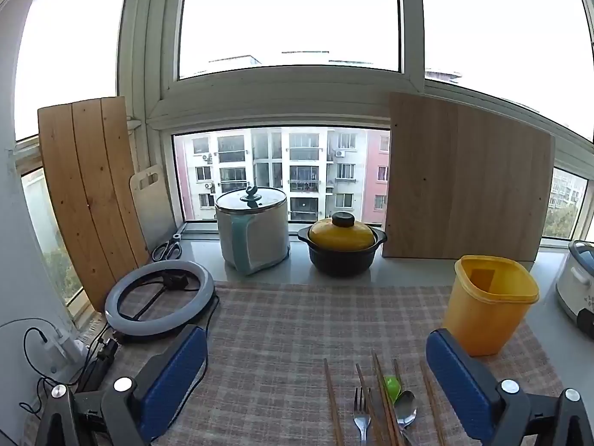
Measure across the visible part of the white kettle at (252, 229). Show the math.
True span ≈ 15.9 cm
Edge pixels: (219, 235), (287, 224)
Apparent span = √((287 − 219)² + (235 − 224)²) = 69 px
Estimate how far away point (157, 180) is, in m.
0.636
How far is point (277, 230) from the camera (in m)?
0.584
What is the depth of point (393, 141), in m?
0.552
